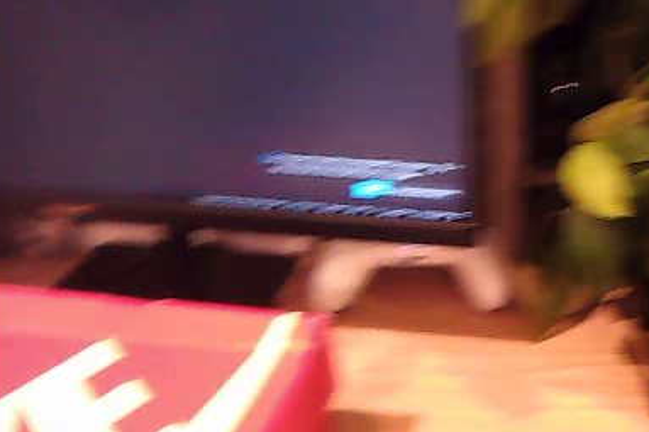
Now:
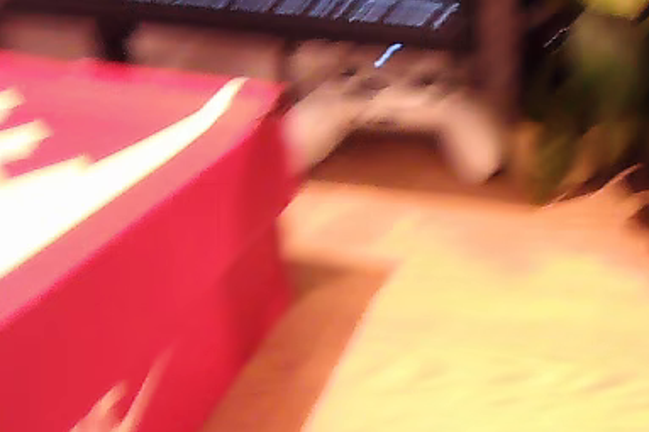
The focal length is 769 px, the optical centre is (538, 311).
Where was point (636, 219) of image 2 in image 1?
[624, 352]
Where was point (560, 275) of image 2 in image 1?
[560, 418]
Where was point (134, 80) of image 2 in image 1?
[208, 313]
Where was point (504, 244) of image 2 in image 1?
[512, 385]
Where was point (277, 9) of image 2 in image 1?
[315, 210]
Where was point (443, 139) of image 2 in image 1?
[456, 274]
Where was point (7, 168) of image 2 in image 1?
[119, 426]
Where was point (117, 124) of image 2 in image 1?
[200, 364]
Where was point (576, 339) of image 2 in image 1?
out of view
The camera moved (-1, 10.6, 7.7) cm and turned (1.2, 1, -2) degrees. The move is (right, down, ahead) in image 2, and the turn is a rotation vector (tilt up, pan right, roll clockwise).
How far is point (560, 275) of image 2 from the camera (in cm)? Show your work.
In image 1: (560, 418)
Lens distortion: small
Corrected for the turn = (560, 418) rotated by (-1.2, -1, 2) degrees = (543, 435)
Disparity in y = 435 - 275 = 160 px
Pixels from centre = 435 - 311 = 124 px
Depth = (focal length * move down - pixels from centre * move ahead) / disparity = (769 * 10.6 - 124 * 7.7) / 160 = (8151.4 - 954.8) / 160 = 7196.6 / 160 = 45.0 cm
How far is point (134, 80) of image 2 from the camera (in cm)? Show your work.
In image 1: (208, 313)
Lens distortion: small
Corrected for the turn = (208, 313) rotated by (-1.2, -1, 2) degrees = (192, 317)
Disparity in y = 317 - 80 = 237 px
Pixels from centre = 317 - 311 = 6 px
Depth = (focal length * move down - pixels from centre * move ahead) / disparity = (769 * 10.6 - 6 * 7.7) / 237 = (8151.4 - 46.2) / 237 = 8105.2 / 237 = 34.2 cm
